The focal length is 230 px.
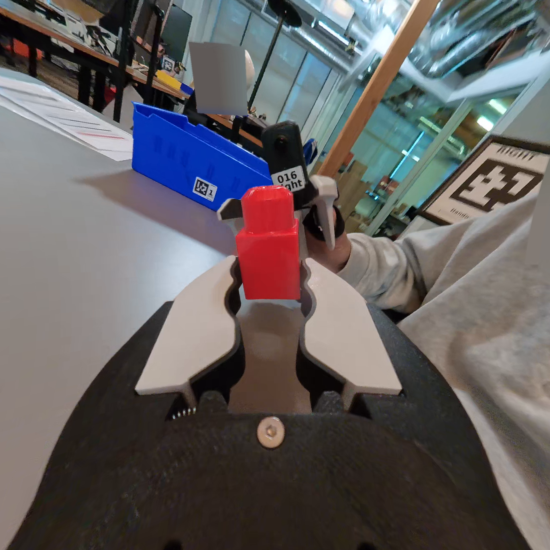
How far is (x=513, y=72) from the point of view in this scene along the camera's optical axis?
2.468m

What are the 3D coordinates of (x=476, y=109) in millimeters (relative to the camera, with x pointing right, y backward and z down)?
(2699, -3091, -2212)

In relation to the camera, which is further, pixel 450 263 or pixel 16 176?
pixel 450 263

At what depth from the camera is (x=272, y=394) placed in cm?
19.4

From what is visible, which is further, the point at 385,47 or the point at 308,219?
the point at 385,47

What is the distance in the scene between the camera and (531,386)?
0.184 meters

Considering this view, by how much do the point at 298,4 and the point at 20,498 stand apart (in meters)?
6.008

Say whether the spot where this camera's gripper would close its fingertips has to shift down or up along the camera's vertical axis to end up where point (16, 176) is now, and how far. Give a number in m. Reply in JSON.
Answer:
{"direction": "up", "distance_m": 0.099}

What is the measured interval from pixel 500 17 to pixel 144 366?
3930 mm

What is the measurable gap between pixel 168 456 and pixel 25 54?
5.740 meters

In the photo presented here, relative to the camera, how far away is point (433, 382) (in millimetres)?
64

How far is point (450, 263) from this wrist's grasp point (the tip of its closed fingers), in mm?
299

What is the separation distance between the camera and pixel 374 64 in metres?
3.827

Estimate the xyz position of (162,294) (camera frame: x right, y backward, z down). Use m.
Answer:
(-0.108, -0.222, 0.018)

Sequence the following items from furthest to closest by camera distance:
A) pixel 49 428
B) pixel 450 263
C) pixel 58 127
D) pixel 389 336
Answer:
pixel 58 127, pixel 450 263, pixel 49 428, pixel 389 336

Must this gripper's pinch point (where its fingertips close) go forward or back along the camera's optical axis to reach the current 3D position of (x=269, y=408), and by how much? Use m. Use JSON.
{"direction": "forward", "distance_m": 0.039}

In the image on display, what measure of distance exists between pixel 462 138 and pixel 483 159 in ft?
13.005

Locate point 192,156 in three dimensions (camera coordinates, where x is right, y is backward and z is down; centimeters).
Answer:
(-14.0, -39.1, -20.1)

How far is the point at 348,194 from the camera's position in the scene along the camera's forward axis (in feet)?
14.490

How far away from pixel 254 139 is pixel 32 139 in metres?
1.416

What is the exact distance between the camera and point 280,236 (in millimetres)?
115

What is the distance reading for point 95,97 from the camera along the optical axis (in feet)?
8.186

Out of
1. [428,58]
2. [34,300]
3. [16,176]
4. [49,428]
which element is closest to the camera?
[49,428]

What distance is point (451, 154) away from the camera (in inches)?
147.26

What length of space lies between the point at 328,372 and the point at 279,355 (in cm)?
17.5

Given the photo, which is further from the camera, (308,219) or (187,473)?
(308,219)

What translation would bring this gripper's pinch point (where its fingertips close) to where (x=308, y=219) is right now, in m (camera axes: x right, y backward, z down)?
(0.038, -0.107, -0.051)
